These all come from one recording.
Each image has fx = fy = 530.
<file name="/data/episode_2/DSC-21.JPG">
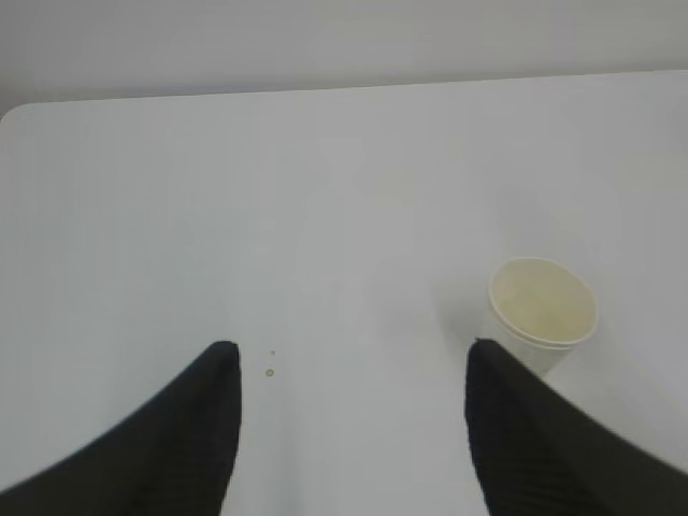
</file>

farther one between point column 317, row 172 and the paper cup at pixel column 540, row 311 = point column 317, row 172
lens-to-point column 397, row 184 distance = 550 millimetres
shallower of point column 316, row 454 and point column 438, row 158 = point column 316, row 454
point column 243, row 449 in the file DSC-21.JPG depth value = 367 millimetres
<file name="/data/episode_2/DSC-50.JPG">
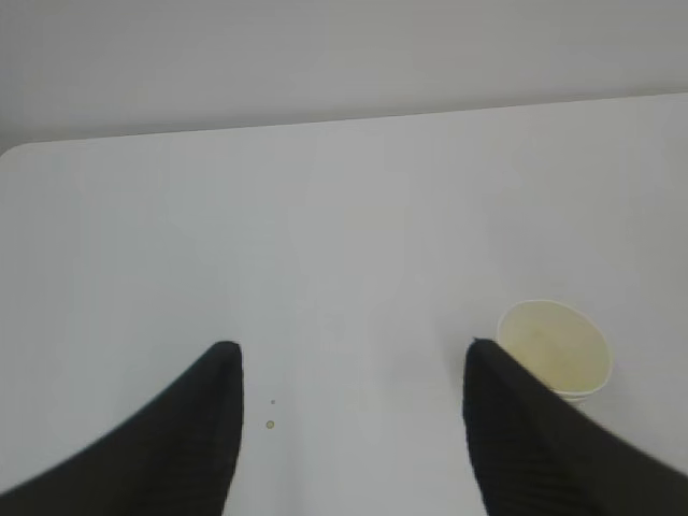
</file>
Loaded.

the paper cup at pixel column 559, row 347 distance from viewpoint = 379 millimetres
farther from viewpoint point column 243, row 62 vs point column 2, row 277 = point column 243, row 62
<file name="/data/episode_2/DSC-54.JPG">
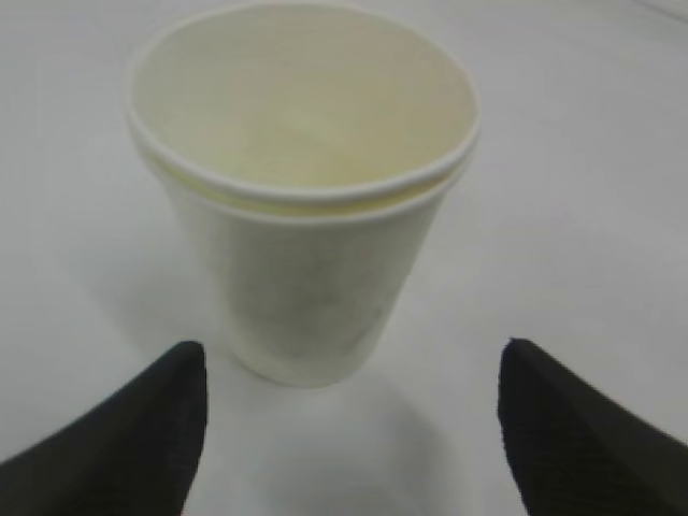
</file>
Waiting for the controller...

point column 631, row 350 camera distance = 167 millimetres
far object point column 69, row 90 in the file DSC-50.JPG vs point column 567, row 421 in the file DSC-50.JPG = point column 69, row 90 in the file DSC-50.JPG
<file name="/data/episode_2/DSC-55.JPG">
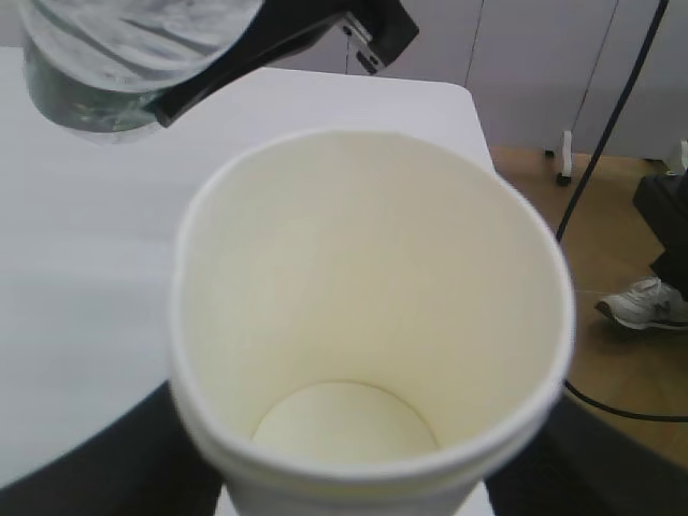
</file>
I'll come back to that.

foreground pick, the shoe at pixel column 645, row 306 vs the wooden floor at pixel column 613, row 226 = the shoe
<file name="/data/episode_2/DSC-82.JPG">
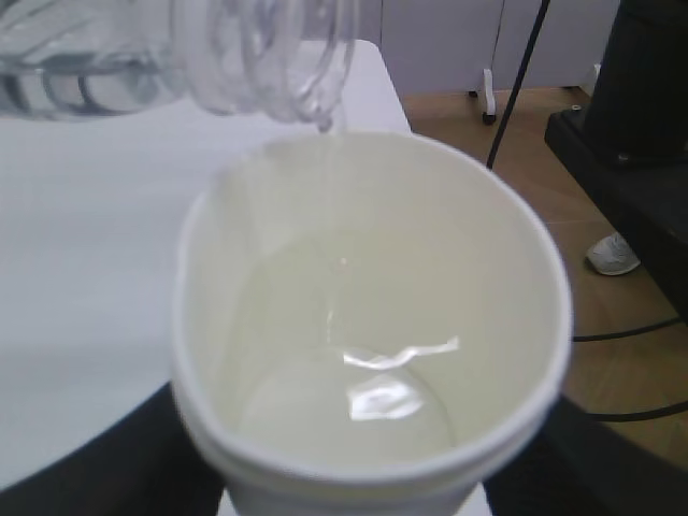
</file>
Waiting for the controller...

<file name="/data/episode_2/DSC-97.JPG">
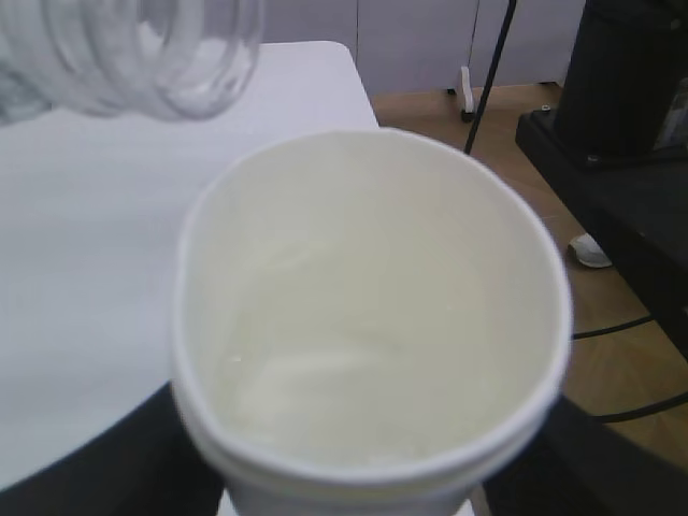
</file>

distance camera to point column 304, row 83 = 531 millimetres
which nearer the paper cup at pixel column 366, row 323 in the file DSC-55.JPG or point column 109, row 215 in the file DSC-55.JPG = the paper cup at pixel column 366, row 323 in the file DSC-55.JPG
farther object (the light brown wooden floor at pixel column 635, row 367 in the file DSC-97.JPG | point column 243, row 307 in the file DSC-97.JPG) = the light brown wooden floor at pixel column 635, row 367 in the file DSC-97.JPG
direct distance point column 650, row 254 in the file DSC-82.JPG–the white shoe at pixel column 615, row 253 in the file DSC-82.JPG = 1236 millimetres
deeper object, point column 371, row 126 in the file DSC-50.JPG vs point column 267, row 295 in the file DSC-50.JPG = point column 371, row 126 in the file DSC-50.JPG
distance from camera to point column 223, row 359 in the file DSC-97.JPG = 107 millimetres
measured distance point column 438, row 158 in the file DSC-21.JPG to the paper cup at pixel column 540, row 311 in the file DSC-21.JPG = 232 millimetres
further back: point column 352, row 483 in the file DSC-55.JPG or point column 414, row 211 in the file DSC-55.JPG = point column 414, row 211 in the file DSC-55.JPG
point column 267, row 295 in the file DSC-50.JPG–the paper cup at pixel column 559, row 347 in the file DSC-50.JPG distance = 242 millimetres
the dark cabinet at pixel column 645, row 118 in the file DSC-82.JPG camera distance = 343 millimetres
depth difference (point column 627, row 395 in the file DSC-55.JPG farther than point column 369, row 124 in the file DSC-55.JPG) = 742 millimetres
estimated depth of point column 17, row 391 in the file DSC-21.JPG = 392 millimetres
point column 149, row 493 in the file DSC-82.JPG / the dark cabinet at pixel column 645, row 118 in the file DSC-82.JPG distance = 368 millimetres
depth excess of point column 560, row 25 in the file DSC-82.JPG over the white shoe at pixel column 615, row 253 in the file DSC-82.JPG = 575 millimetres
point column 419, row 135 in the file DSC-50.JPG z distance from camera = 639 millimetres
